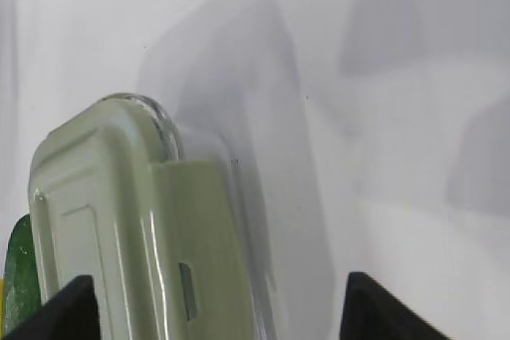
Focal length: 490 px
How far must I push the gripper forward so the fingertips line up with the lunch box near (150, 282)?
4.8 cm
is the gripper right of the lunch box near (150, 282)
yes
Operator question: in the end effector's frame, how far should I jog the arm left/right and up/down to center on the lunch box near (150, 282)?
left 2.3 cm / down 2.4 cm
